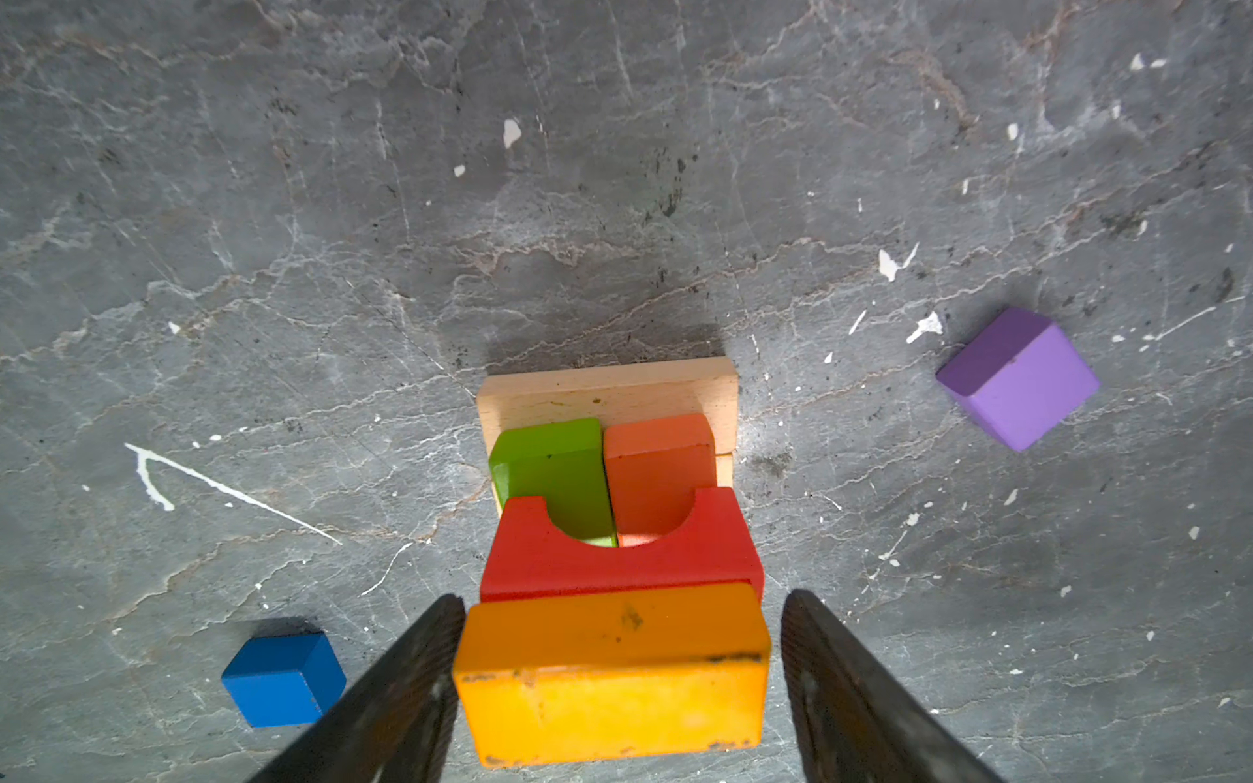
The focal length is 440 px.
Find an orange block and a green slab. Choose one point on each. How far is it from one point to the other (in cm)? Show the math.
Orange block: pixel (658, 452), depth: about 11.5 cm
Green slab: pixel (545, 460), depth: about 11.4 cm
Offset across the image: about 2.9 cm
Depth offset = 11.5 - 11.4 = 0.1 cm
Total distance = sqrt(offset across the image^2 + depth offset^2) = sqrt(2.9^2 + 0.1^2) = 2.9 cm
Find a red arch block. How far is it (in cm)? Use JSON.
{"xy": [541, 564], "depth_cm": 9.6}
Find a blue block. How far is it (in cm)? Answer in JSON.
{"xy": [284, 680], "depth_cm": 16.2}
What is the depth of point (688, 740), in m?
0.087
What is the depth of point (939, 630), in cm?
18.9
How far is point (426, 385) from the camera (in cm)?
13.7
